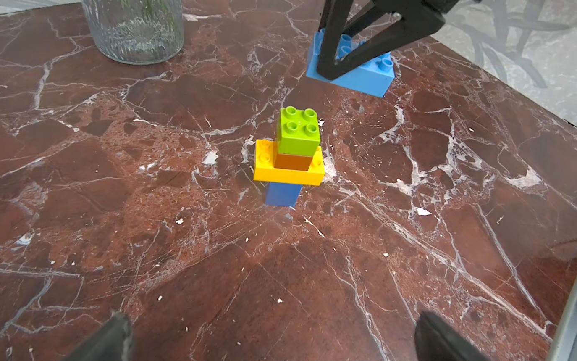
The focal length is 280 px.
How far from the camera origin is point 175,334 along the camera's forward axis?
8.50 inches

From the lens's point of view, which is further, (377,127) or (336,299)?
(377,127)

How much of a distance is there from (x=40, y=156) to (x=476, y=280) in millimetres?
452

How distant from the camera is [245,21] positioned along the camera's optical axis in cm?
49.6

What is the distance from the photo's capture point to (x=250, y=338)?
22.6 cm

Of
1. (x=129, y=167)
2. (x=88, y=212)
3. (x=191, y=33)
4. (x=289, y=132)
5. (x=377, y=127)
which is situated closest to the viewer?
(x=289, y=132)

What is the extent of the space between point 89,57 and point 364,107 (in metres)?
0.391

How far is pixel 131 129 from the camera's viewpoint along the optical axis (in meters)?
0.311

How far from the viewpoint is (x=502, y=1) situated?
57.6 centimetres

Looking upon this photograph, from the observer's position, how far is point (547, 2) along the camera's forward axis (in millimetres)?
534

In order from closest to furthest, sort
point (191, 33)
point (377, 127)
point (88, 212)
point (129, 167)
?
point (88, 212), point (129, 167), point (377, 127), point (191, 33)

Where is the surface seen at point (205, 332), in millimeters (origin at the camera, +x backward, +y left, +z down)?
(-221, 65, 109)

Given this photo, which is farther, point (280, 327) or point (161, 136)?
point (161, 136)

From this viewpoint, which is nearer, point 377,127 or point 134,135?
point 134,135

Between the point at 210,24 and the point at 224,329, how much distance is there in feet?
1.451

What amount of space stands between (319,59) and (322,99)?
0.703 ft

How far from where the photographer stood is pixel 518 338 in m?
0.275

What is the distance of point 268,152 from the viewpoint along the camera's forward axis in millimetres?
258

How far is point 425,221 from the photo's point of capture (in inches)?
12.91

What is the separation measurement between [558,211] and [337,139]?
0.294 metres

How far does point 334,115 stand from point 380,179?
10.9 cm

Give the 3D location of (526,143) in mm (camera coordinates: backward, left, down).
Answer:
(-455, -365, -55)

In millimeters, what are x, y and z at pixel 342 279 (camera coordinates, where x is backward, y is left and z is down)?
(-268, -48, 85)
